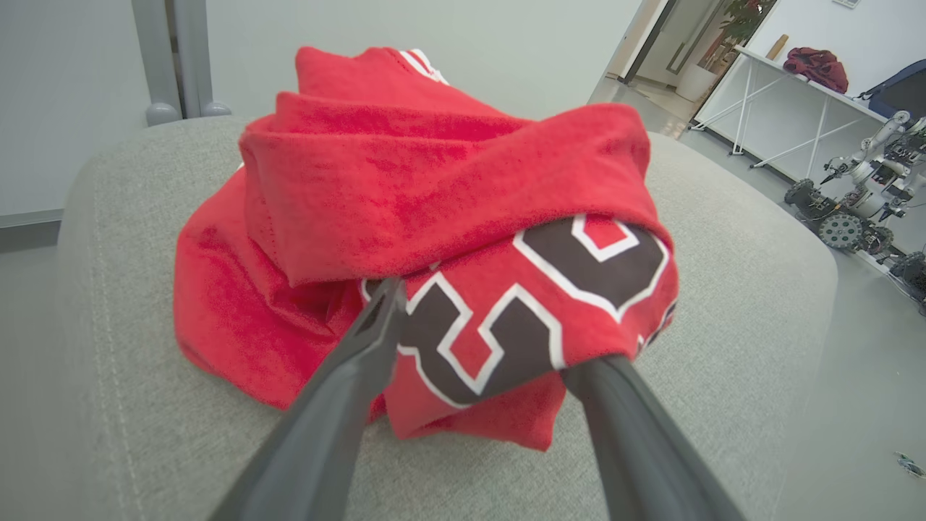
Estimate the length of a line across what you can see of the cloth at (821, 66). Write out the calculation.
Real size ≈ 43.9 cm
Edge pixels: (788, 52), (846, 77)
Apparent size = √((846 - 788)² + (77 - 52)²) = 63 px
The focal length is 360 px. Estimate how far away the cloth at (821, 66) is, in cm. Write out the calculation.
Depth = focal length × real size / apparent size = 360 × 43.9 / 63 = 250.9 cm
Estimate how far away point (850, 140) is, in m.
2.564
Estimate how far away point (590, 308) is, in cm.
8.5
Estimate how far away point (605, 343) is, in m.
0.079
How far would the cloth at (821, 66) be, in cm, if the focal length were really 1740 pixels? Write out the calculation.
Depth = focal length × real size / apparent size = 1740 × 43.9 / 63 = 1212.5 cm
